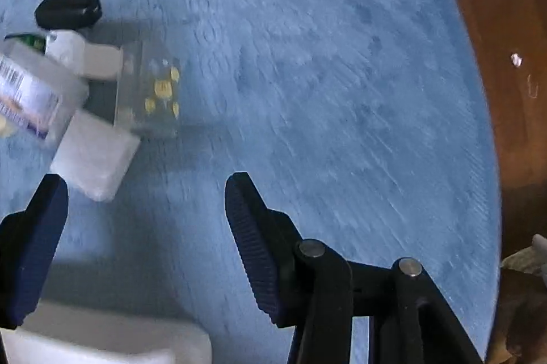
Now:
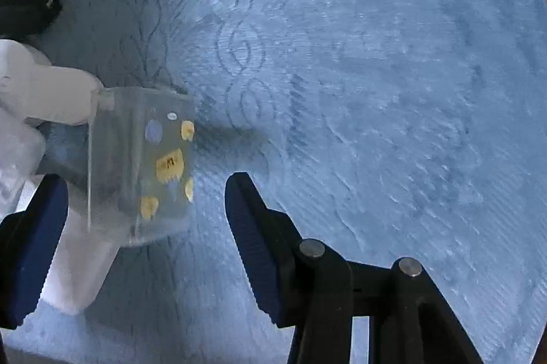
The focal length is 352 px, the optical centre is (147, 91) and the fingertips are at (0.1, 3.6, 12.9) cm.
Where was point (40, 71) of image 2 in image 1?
[89, 47]
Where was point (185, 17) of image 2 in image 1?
[177, 17]
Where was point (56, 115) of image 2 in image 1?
[99, 70]
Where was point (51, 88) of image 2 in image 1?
[96, 56]
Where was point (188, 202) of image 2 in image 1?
[175, 119]
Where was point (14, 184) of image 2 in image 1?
[67, 112]
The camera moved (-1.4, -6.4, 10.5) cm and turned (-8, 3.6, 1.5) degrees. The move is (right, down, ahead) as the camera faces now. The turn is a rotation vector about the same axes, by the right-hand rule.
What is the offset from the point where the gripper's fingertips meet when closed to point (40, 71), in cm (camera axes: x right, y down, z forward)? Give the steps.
Same point in image 1: (89, 47)
Lens distortion: small
With the camera's turn undone = (89, 47) rotated by (8, -3.6, -1.5) degrees = (62, -3)
Disparity in y = -3 - 71 = -74 px
Pixels from centre = -3 - 91 = -94 px
Depth = (focal length * move down - pixels from centre * move ahead) / disparity = (352 * (-6.4) - (-94) * 10.5) / (-74) = (-2252.8 - (-987)) / (-74) = -1265.8 / (-74) = 17.1 cm
Right of the camera ~ -5.4 cm
Down from the camera ~ -1.0 cm
From the fingertips = (right, down, depth) - fingertips = (-5.4, -1.0, 17.1) - (0.1, 3.6, 12.9) = (-5.5, -4.6, 4.2) cm
Would the fingertips close on that exact spot? no
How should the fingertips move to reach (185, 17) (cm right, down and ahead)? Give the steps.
Same point in image 1: (177, 17)
Lens distortion: small
With the camera's turn undone = (177, 17) rotated by (8, -3.6, -1.5) degrees = (153, -36)
Disparity in y = -36 - 17 = -53 px
Pixels from centre = -36 - 91 = -127 px
Depth = (focal length * move down - pixels from centre * move ahead) / disparity = (352 * (-6.4) - (-127) * 10.5) / (-53) = (-2252.8 - (-1333.5)) / (-53) = -919.3 / (-53) = 17.3 cm
Right of the camera = (x - centre x) * depth / focal length = (185 - 147) * 17.3 / 352 = 1.9 cm
Down from the camera = (y - centre y) * depth / focal length = (17 - 91) * 17.3 / 352 = -3.6 cm
From the fingertips = (right, down, depth) - fingertips = (1.9, -3.6, 17.3) - (0.1, 3.6, 12.9) = (1.8, -7.2, 4.4) cm
Would the fingertips close on that exact spot? no
